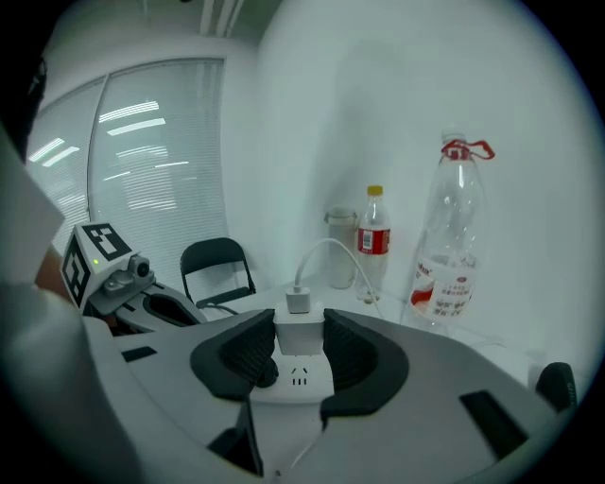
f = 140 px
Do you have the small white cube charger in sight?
Yes
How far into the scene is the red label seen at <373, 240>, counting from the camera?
0.245 m
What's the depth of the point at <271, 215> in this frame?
0.752 m
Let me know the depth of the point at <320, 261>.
0.501 m
